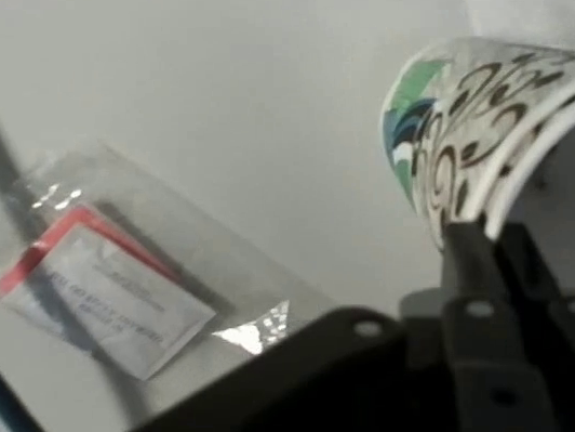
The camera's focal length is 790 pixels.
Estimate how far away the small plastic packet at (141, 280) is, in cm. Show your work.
Physical size ~ 6.9 cm
Edges: (92, 352), (193, 206)
Apparent size = sqrt((193 - 92)**2 + (352 - 206)**2) = 178 px
Distance from the camera = focal length * physical size / apparent size = 790 * 6.9 / 178 = 30.6 cm
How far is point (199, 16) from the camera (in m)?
0.265
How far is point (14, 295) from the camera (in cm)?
28.4
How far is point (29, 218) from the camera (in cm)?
27.7
